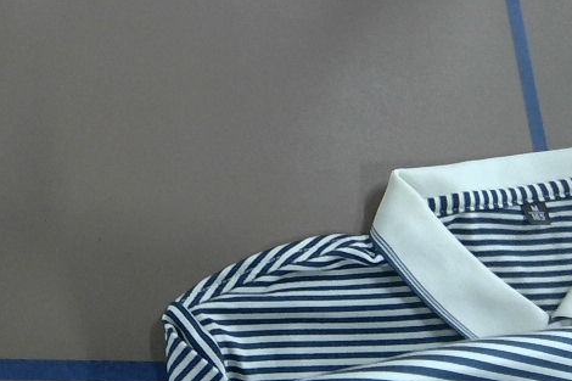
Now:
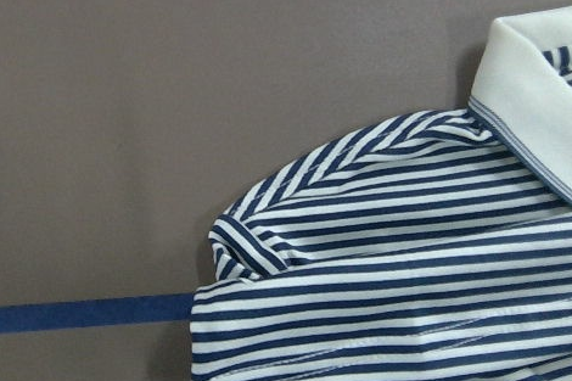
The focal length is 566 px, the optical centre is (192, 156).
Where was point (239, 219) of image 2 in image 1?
[187, 307]
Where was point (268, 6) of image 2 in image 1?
[226, 139]
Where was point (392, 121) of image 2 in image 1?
[311, 239]
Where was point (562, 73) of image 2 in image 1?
[441, 215]
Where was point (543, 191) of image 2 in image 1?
[420, 305]
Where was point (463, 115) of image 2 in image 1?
[365, 240]
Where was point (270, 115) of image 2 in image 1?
[219, 225]
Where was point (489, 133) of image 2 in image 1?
[382, 257]
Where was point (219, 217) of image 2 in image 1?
[172, 303]
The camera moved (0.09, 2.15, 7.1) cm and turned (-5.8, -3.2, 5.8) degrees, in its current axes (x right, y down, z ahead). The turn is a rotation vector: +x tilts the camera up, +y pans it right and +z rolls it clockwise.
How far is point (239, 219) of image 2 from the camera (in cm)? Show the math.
In image 1: (187, 307)
Lens distortion: small
With the camera's turn undone = (187, 307) rotated by (5.8, 3.2, -5.8) degrees = (231, 245)
Disparity in y = 245 − 219 = 26 px
Pixels from centre = 245 − 156 = 89 px
Depth = (focal length × move down − pixels from centre × move ahead) ÷ disparity = (566 × 2.15 − 89 × 7.1) ÷ 26 = (1216.9 − 631.9) ÷ 26 = 585 ÷ 26 = 22.5 cm
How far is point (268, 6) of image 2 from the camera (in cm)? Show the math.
In image 1: (226, 139)
Lens distortion: small
With the camera's turn undone = (226, 139) rotated by (5.8, 3.2, -5.8) degrees = (253, 76)
Disparity in y = 76 − 6 = 70 px
Pixels from centre = 76 − 156 = -80 px
Depth = (focal length × move down − pixels from centre × move ahead) ÷ disparity = (566 × 2.15 − (-80) × 7.1) ÷ 70 = (1216.9 − (-568)) ÷ 70 = 1784.9 ÷ 70 = 25.5 cm
